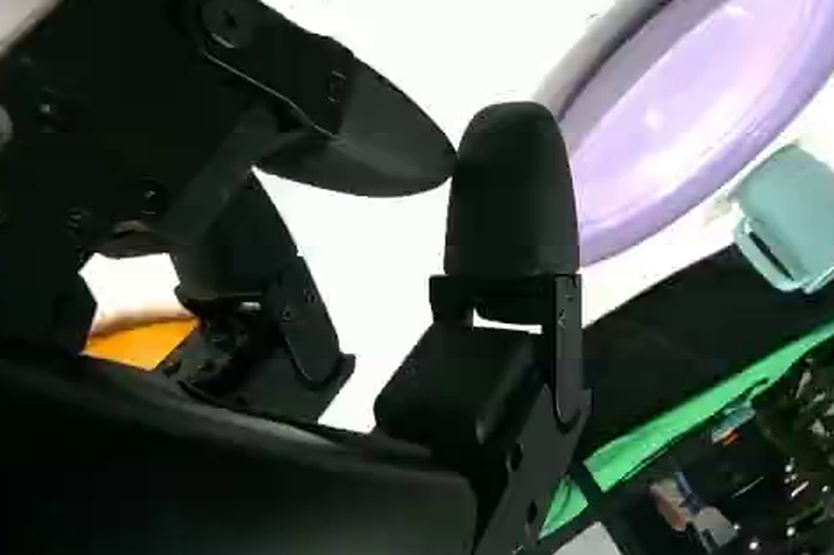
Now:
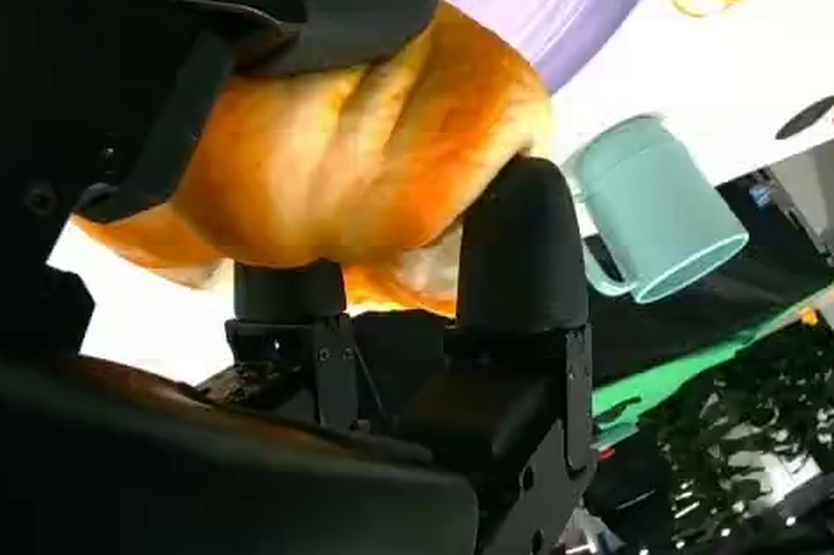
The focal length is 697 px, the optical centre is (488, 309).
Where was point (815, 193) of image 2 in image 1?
out of view
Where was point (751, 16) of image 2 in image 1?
out of view
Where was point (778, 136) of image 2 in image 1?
out of view
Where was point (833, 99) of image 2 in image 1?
out of view
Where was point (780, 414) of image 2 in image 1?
out of view
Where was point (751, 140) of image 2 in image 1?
out of view
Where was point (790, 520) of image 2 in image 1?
out of view
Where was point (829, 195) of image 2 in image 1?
out of view
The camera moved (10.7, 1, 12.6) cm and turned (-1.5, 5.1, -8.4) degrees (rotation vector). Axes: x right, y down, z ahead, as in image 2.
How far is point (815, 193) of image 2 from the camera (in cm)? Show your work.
In image 1: out of view, so can't triangulate
Depth by eye ≈ 206.5 cm
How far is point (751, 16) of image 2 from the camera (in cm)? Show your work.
In image 1: out of view, so can't triangulate
Depth by eye ≈ 37.7 cm
